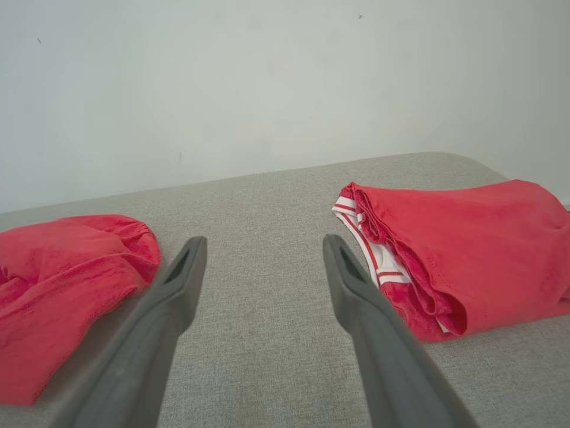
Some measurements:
(1) I'd like the distance from the camera to the surface at (356,203). Measure in cm.
Solution: 29.2
(2) Which has the larger depth value, the surface at (244,190) or the surface at (278,411)?
Solution: surface at (244,190)
(3) the depth at the crumpled garment at (48,285) in cm?
Solution: 18.4
(4) As seen in the photo, which lies farther from the camera: the surface at (307,115) or the surface at (274,340)?
Solution: surface at (307,115)
